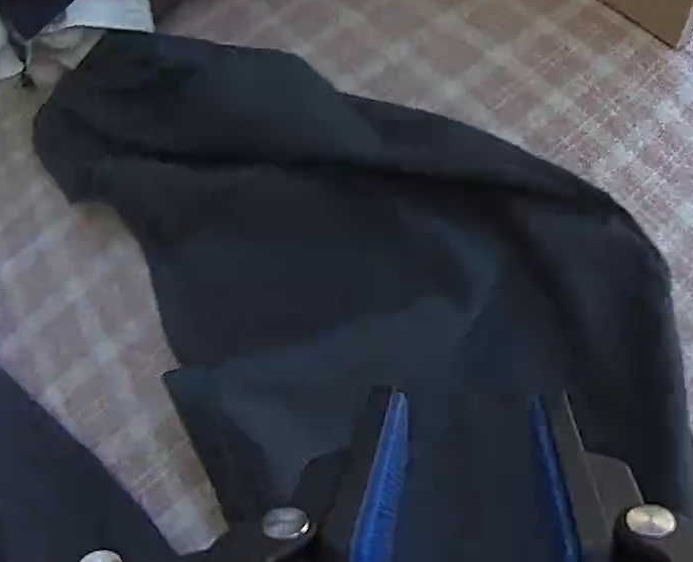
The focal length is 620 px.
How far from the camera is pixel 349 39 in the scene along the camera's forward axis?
37.3cm

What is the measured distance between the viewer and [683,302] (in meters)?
0.25

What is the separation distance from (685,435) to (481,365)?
3.58 inches

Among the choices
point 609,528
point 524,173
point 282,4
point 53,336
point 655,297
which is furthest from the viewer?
point 282,4

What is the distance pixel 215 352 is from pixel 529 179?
0.17 m

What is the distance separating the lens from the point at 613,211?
253 mm

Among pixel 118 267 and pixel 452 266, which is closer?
pixel 452 266

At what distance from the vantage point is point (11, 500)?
0.27 meters

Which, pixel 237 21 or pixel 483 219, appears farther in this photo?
pixel 237 21

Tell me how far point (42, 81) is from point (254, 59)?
17.9cm

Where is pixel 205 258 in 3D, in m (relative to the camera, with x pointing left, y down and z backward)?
(0.074, -0.011, -0.316)

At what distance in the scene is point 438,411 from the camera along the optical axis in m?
0.26

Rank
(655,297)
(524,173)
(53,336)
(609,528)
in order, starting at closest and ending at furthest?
(609,528) → (655,297) → (524,173) → (53,336)

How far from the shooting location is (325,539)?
7.8 centimetres

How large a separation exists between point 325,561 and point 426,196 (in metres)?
0.23

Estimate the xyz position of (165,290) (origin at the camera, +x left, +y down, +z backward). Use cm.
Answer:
(9.6, 0.6, -31.8)

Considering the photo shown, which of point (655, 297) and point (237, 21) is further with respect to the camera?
point (237, 21)

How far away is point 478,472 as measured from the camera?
0.24 m

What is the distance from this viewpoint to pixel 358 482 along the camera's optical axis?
0.296 feet

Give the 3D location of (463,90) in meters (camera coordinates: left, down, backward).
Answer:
(-0.064, -0.108, -0.335)

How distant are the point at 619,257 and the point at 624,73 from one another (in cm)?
14.2

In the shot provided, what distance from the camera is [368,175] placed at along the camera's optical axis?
0.988 feet

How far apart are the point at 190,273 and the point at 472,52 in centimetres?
20.5
